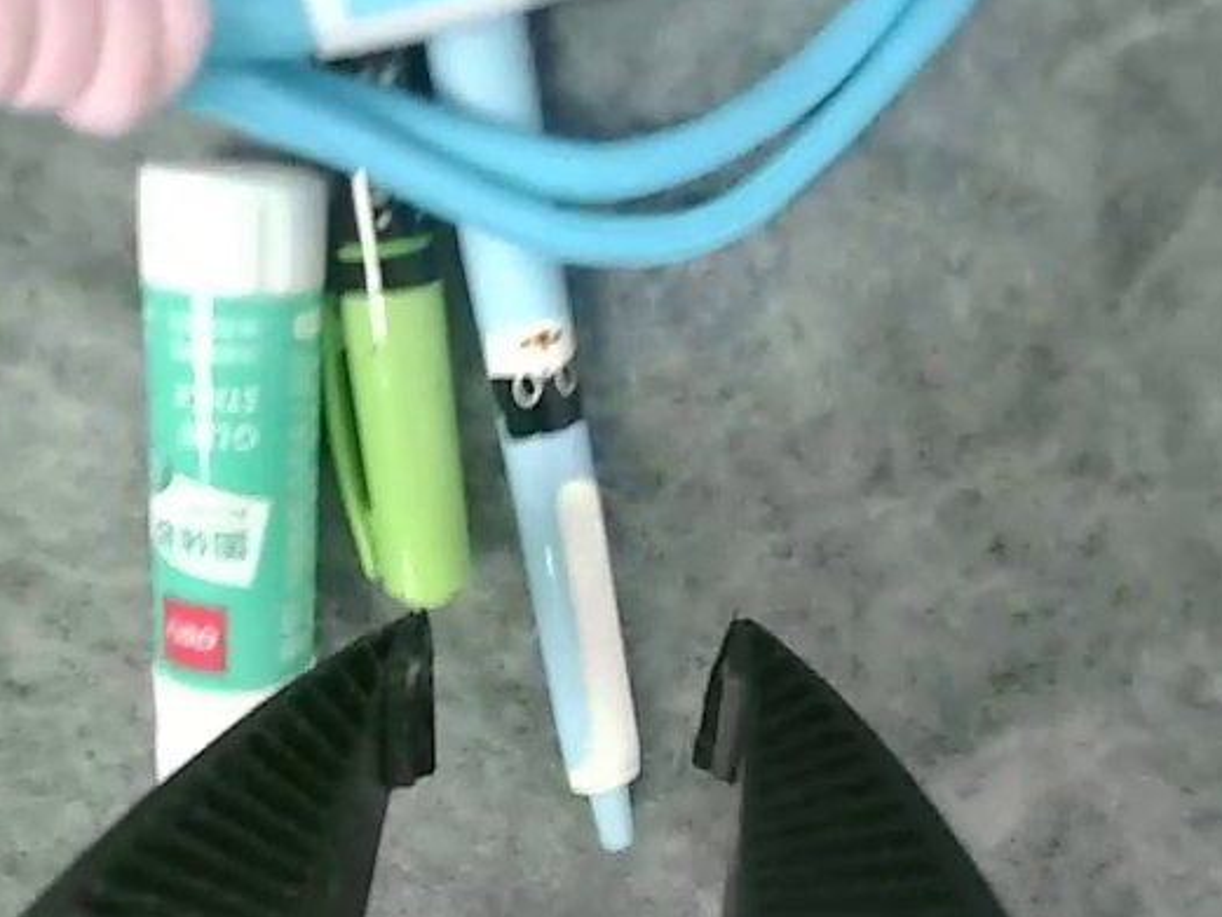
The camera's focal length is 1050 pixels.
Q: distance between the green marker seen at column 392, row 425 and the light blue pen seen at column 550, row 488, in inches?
0.8 inches.

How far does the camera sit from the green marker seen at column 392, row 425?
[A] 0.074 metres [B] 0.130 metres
[B] 0.130 metres

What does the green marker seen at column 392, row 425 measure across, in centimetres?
1.6 centimetres.

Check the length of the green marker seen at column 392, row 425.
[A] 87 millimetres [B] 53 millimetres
[B] 53 millimetres

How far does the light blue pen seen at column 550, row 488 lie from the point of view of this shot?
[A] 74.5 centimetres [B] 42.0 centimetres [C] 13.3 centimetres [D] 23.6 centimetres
[C] 13.3 centimetres

